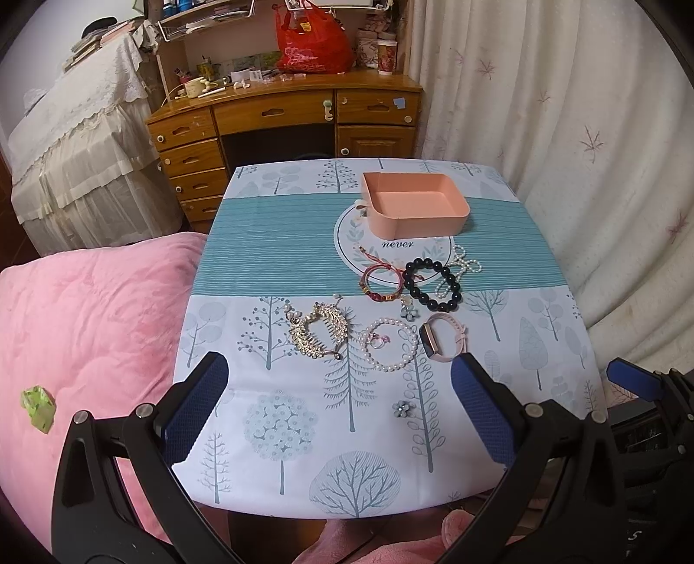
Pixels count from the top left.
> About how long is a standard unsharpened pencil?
About 19 cm
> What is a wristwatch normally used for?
It is normally worn on the wrist to tell the time.
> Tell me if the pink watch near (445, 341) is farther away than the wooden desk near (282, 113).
nope
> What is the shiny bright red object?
It is a red plastic bag.
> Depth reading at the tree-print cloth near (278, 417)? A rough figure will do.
roughly 0.30 metres
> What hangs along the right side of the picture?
It is a pale curtain with a leaf pattern.
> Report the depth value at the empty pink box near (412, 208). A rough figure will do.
roughly 0.52 metres
